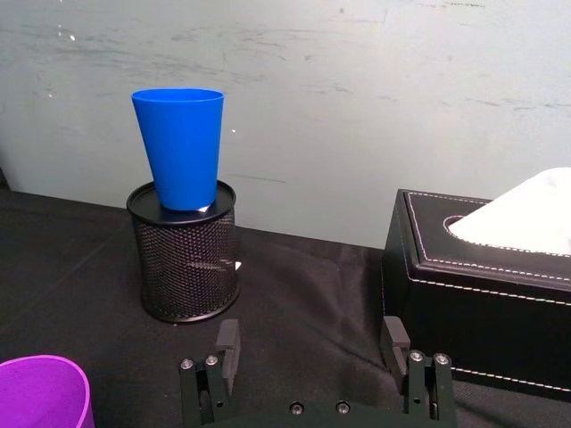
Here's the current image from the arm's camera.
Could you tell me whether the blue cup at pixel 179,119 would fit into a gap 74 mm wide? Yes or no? yes
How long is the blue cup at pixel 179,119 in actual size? About 94 mm.
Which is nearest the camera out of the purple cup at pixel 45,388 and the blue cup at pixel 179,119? Closer: the purple cup
